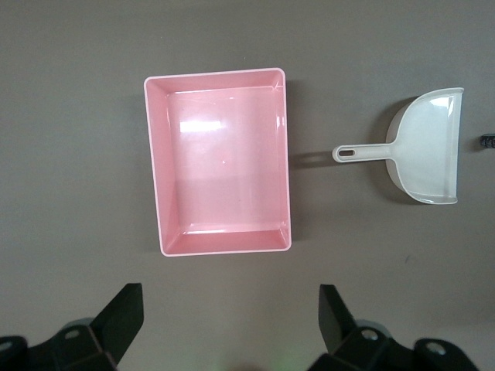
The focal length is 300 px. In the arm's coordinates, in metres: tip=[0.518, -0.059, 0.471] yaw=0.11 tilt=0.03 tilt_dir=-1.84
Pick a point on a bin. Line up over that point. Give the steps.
Bin: at (158, 154)
Going straight down, the gripper lands at: (247, 193)
Offset right in the image ≈ -0.161 m
Offset up in the image ≈ 0.085 m
Image right, in the arm's axes = (cos(yaw), sin(yaw)) = (cos(0.11), sin(0.11)) = (0.994, 0.110)
Image up, in the arm's axes = (-sin(yaw), cos(yaw)) = (-0.110, 0.994)
Move = offset right * image right + offset up * image up = -0.161 * (0.994, 0.110) + 0.085 * (-0.110, 0.994) = (-0.169, 0.067) m
Goal = tip + move = (0.518, -0.059) + (-0.169, 0.067) = (0.349, 0.008) m
Length of the move = sqrt((-0.169)^2 + 0.067^2) = 0.182 m
Already lined up (within 0.02 m)? 0.182 >= 0.02, so no
